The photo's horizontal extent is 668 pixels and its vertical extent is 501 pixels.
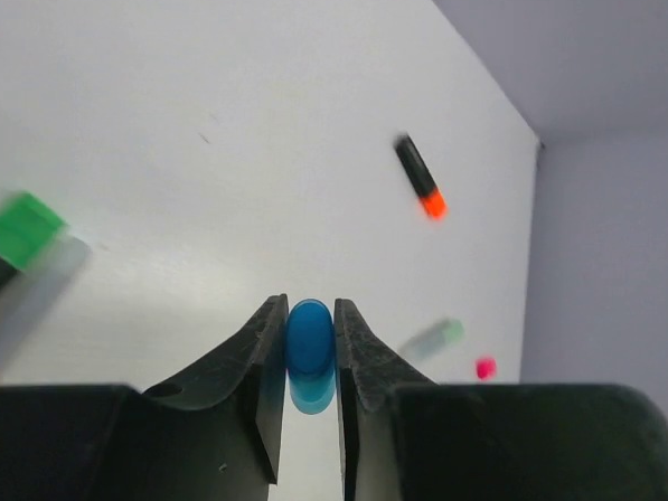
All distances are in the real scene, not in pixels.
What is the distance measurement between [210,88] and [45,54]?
10.0 centimetres

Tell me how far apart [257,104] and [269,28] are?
6.3 centimetres

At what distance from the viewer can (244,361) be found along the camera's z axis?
0.09 meters

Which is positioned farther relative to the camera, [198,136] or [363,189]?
[363,189]

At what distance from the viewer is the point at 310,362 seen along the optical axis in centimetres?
8.9

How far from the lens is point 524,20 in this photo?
1.779 ft

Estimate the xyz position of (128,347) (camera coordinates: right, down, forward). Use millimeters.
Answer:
(-122, 57, 255)

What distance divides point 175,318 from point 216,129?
0.431ft

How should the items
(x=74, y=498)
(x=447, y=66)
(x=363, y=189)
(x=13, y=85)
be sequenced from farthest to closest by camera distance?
1. (x=447, y=66)
2. (x=363, y=189)
3. (x=13, y=85)
4. (x=74, y=498)

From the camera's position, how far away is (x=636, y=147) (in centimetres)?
76.9

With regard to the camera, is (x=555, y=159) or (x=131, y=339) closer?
(x=131, y=339)

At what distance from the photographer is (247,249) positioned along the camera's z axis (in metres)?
0.32

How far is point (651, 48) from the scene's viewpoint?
0.56m

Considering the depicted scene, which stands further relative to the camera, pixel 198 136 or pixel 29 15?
pixel 198 136

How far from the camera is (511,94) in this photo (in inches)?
27.56

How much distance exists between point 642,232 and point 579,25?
38.1 cm

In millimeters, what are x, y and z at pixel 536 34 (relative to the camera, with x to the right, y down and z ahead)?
(259, -277, 563)

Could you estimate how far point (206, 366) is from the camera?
0.08 metres

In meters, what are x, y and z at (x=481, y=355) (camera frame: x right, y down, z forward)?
(0.210, 0.149, 0.621)

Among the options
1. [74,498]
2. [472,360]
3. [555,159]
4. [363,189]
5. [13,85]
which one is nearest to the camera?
[74,498]

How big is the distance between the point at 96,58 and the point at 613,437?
0.949 ft

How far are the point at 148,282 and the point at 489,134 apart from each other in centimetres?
54.6

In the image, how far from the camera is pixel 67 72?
0.765ft
